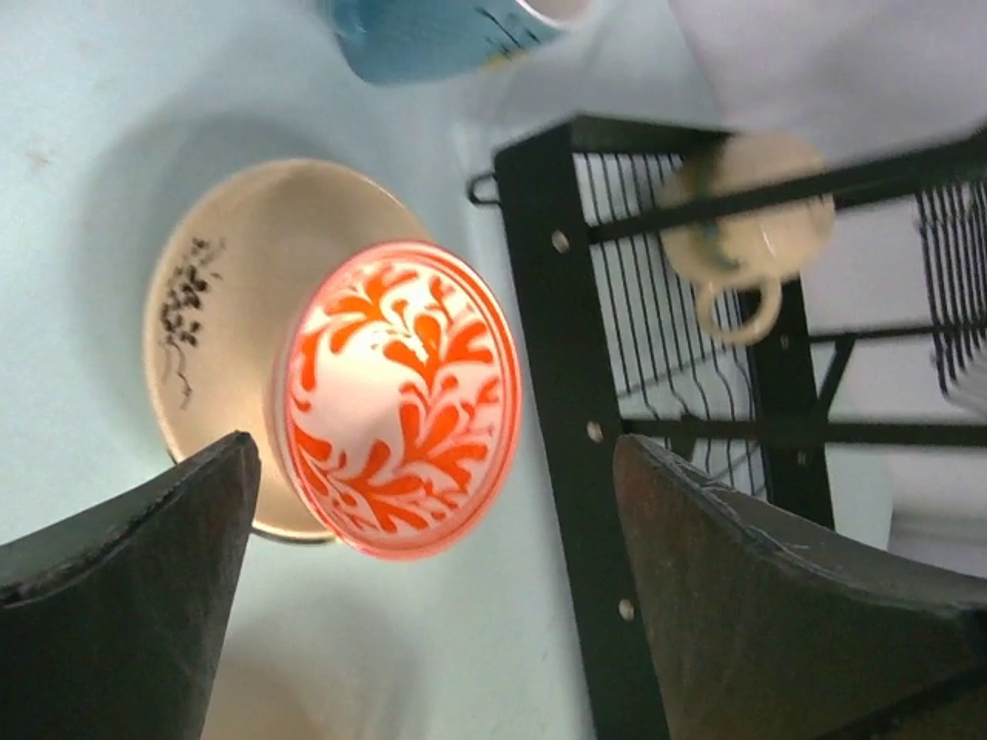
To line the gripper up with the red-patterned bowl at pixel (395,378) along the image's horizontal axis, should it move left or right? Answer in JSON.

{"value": "left"}

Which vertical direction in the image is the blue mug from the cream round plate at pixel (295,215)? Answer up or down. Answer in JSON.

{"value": "up"}

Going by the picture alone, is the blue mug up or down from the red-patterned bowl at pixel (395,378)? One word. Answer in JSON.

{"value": "up"}

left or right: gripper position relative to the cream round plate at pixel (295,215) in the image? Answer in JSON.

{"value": "right"}

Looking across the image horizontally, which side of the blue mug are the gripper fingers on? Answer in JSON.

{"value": "right"}

